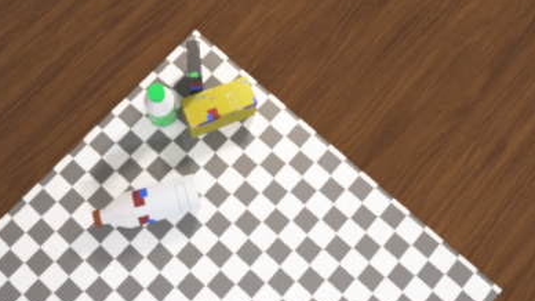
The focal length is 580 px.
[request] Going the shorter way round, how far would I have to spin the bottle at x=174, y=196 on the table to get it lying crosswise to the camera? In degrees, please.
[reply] 17°
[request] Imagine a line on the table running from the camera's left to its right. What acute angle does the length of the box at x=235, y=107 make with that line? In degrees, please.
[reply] 23°
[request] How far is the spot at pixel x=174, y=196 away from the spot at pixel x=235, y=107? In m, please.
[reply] 0.191 m
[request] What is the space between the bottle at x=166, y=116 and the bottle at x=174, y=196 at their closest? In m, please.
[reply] 0.104 m
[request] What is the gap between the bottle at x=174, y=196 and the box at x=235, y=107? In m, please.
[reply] 0.075 m
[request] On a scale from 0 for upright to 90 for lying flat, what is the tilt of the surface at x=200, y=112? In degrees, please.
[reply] 90°
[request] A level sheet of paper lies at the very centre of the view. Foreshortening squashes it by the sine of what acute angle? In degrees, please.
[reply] 75°
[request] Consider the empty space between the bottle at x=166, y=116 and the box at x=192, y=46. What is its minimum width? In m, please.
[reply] 0.034 m
